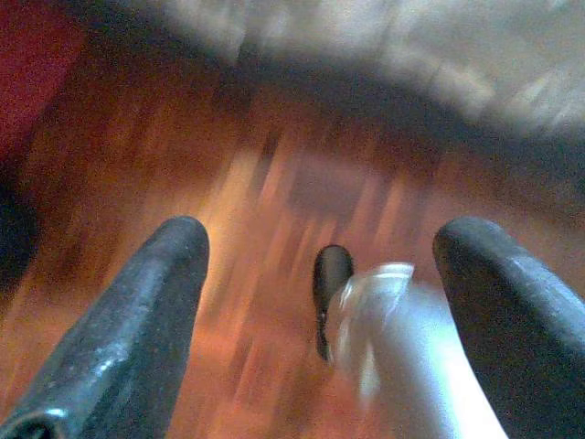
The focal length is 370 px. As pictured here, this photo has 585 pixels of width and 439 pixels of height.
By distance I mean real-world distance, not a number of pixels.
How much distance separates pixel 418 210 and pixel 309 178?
0.200 meters

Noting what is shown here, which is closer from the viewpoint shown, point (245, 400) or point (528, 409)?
point (528, 409)

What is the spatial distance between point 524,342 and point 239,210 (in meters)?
0.598

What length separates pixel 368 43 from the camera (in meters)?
0.336

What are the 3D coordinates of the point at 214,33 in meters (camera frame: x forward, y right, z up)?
(0.390, -0.085, 0.200)

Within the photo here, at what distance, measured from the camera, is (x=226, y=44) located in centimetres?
40.3

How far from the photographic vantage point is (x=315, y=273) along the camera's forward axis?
63.7cm

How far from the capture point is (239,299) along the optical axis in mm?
637

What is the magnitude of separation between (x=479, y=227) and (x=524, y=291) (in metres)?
0.024

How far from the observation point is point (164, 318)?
0.215ft

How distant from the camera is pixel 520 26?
0.277m

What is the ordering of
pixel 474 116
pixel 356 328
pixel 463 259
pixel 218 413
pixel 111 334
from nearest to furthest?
1. pixel 111 334
2. pixel 463 259
3. pixel 356 328
4. pixel 474 116
5. pixel 218 413

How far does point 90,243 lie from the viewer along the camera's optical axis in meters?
0.636

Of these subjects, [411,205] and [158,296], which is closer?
[158,296]

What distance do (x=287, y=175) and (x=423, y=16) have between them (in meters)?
0.386

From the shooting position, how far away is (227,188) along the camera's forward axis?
0.649 metres

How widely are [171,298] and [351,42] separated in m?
0.333

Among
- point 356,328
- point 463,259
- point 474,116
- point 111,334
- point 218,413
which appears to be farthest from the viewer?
point 218,413

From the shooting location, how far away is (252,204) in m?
0.649

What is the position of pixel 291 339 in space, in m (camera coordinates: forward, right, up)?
(0.634, -0.006, -0.200)

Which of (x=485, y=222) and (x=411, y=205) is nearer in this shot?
(x=485, y=222)

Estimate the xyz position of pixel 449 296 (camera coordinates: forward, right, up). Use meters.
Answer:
(0.099, 0.041, -0.020)

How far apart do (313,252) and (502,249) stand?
56.9 centimetres
